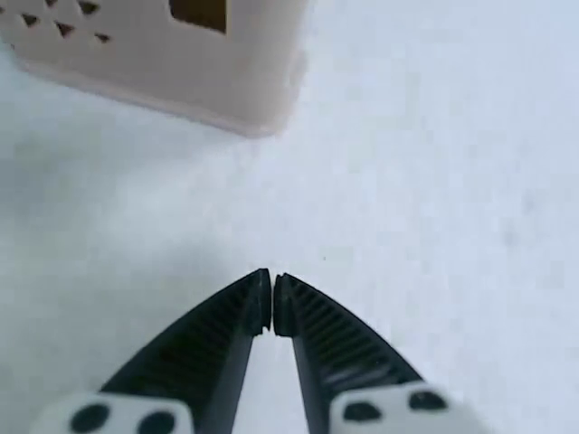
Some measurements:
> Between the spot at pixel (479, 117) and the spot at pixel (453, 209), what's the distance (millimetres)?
64mm
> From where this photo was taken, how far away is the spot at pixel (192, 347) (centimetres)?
9.3cm
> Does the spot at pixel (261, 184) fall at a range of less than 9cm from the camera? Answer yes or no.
no
